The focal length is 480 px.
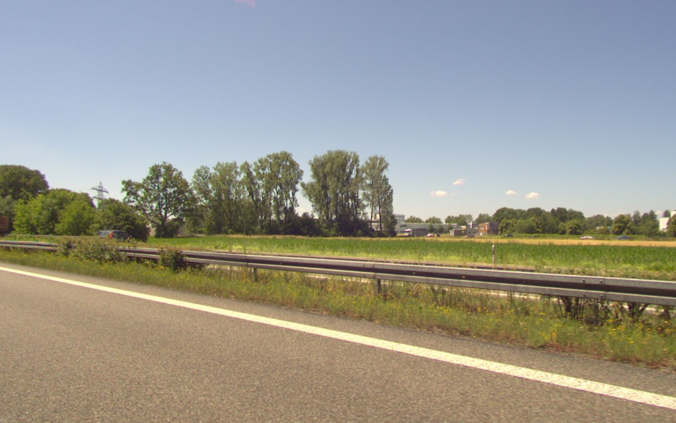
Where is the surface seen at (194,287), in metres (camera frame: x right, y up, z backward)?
(-3.38, -1.73, -11.39)

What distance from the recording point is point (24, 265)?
18894mm

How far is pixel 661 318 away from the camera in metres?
6.34

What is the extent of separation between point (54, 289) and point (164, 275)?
9.25 feet

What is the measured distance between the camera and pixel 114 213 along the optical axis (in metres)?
76.3

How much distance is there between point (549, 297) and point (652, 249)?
189 feet

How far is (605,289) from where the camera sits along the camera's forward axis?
6.41 meters

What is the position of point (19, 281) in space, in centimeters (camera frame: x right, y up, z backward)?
(-875, -186, -1339)

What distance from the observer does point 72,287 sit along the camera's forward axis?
39.1 feet

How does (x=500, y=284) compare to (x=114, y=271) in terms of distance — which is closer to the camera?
(x=500, y=284)

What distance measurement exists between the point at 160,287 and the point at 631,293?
9.87 meters

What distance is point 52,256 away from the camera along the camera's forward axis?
69.6 feet

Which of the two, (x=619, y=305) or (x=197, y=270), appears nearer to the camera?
(x=619, y=305)

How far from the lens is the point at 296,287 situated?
11.1 m

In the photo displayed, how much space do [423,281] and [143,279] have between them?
7.95 meters

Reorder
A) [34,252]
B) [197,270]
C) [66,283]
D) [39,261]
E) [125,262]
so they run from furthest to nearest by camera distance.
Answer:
[34,252], [39,261], [125,262], [197,270], [66,283]

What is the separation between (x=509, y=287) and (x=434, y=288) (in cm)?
157

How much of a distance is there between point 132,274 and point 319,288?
271 inches

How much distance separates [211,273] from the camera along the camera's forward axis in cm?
1339

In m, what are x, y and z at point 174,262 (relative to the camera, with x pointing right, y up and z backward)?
(-4.71, -1.42, -13.99)

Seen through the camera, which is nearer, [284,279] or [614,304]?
[614,304]

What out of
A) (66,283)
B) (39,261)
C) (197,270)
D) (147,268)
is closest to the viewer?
(66,283)

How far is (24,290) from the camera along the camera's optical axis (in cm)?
1149
